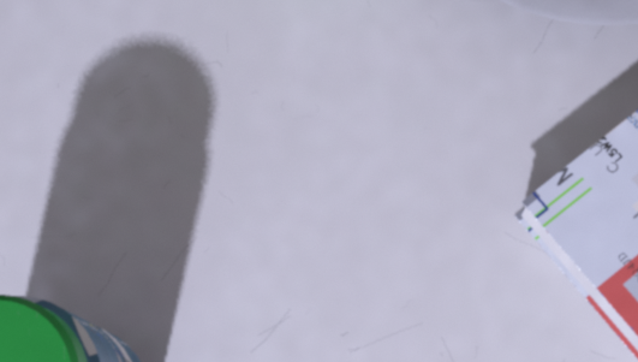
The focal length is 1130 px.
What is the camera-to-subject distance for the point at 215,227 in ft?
1.503

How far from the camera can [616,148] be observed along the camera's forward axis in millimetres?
431

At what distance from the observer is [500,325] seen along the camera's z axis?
0.442m

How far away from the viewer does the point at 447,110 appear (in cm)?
46.5

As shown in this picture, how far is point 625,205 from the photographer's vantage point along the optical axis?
426 millimetres

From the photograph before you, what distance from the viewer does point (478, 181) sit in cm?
45.7
